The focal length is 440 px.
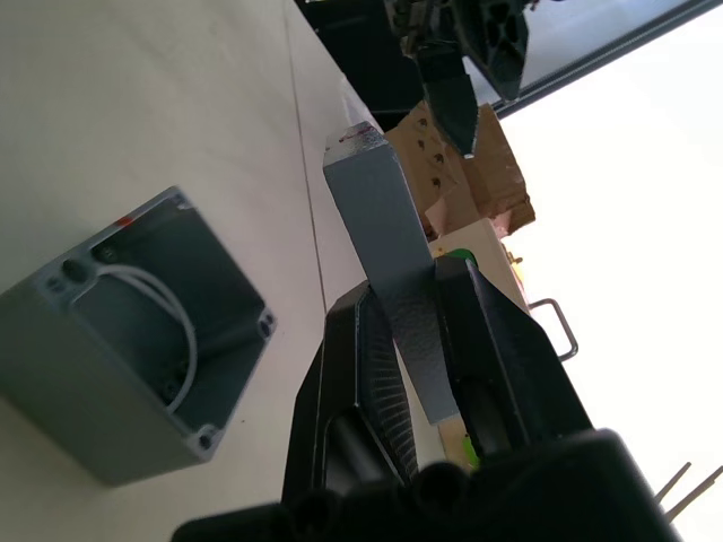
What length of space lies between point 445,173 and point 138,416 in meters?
0.51

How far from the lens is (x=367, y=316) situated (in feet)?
0.29

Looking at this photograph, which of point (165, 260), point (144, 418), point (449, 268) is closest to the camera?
point (449, 268)

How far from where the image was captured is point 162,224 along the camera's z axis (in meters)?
0.17

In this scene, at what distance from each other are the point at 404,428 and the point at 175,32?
0.29 m

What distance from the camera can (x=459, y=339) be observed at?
0.07 metres

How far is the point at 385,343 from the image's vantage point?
9.3 centimetres

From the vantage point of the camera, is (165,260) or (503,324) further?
(165,260)

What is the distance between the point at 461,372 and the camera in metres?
0.06

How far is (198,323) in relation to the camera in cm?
19.7

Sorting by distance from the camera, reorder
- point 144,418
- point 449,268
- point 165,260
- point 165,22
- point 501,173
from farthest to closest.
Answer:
point 501,173 → point 165,22 → point 165,260 → point 144,418 → point 449,268

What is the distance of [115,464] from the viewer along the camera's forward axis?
13.9 cm

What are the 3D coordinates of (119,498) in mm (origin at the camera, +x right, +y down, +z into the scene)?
(-84, 80, 150)

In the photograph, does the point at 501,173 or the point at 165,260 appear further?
the point at 501,173

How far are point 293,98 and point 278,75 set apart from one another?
2.6 cm

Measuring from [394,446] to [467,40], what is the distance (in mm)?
187

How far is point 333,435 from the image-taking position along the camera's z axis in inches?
2.52

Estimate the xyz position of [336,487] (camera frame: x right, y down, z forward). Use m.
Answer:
(-0.004, 0.031, 0.061)

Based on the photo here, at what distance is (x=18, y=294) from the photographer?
112 mm

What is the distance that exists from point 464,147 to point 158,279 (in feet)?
0.54

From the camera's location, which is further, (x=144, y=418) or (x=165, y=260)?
(x=165, y=260)

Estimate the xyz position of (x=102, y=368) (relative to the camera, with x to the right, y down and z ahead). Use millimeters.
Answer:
(-72, 28, 120)
